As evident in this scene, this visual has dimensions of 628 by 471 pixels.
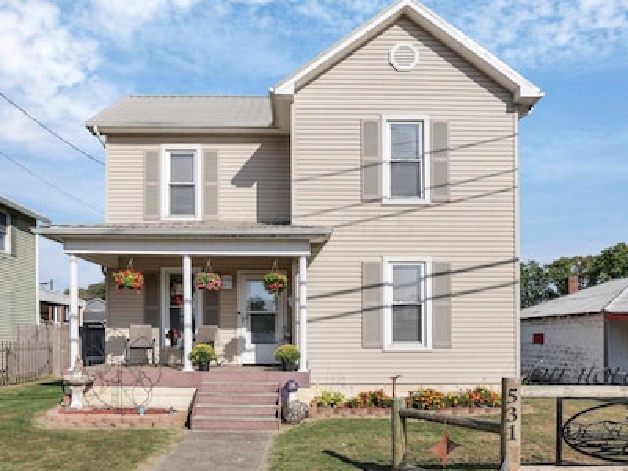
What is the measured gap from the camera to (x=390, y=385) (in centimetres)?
1379

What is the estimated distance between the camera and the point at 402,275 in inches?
555

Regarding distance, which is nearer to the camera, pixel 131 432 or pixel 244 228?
pixel 131 432

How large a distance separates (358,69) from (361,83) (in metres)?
0.30

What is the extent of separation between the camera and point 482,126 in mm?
14252

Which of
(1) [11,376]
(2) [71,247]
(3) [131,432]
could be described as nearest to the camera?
(3) [131,432]

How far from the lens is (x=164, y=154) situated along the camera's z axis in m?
15.5

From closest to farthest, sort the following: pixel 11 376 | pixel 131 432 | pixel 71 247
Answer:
pixel 131 432 < pixel 71 247 < pixel 11 376

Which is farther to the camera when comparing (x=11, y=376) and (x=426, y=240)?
(x=11, y=376)

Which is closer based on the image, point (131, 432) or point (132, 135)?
point (131, 432)

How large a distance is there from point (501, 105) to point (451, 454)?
774cm

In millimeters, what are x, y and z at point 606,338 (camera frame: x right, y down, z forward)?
(9560, 3352, 22732)

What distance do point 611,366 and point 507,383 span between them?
18.1 meters

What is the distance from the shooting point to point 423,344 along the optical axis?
1391 centimetres

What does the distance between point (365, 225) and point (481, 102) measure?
3494mm

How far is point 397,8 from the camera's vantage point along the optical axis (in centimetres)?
1388

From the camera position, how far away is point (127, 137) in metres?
15.5

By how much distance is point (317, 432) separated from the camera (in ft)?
36.5

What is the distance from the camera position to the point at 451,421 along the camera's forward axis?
23.3ft

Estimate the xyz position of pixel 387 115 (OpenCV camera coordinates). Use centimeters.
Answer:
(149, -246, 1417)

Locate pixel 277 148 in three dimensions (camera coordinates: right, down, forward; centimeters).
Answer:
(-83, -197, 1567)

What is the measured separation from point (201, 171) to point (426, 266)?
536cm

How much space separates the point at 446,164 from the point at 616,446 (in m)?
7.67
